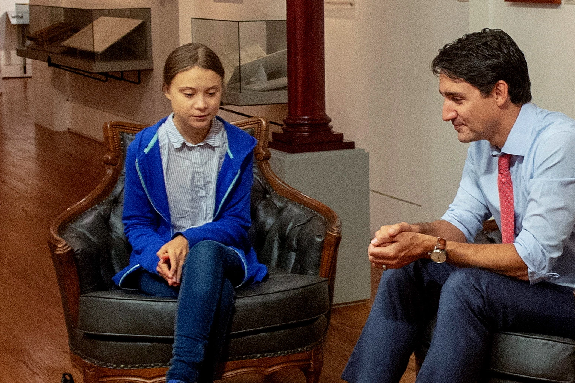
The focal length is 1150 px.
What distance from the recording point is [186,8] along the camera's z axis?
30.3ft

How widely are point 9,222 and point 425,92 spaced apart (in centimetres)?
284

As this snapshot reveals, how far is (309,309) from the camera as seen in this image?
3.83m

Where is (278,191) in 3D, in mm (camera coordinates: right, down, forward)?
(-32, -1, 4308)

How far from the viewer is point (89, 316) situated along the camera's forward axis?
372 cm

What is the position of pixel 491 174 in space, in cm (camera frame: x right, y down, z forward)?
(61, -5, 341)

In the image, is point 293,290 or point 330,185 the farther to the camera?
point 330,185

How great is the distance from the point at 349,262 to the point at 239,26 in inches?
87.3

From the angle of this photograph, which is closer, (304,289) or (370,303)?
(304,289)

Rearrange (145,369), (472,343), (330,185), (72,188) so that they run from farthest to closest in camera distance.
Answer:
(72,188), (330,185), (145,369), (472,343)

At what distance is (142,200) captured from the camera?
154 inches

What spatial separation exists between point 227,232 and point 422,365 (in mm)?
956

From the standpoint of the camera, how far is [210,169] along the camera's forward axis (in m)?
3.93

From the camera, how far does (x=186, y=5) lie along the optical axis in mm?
9234

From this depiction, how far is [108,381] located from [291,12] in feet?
6.93

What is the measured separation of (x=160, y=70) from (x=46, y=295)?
4.40 meters

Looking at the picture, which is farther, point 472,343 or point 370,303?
point 370,303

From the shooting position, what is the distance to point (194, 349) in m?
3.51

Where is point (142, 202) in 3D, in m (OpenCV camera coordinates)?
(-0.48, 0.04, 3.91)

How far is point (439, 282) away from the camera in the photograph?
3.34 meters

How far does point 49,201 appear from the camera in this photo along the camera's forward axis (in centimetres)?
810

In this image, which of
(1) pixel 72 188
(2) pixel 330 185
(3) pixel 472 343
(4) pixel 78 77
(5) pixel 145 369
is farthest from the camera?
(4) pixel 78 77

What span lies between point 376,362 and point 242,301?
2.00ft
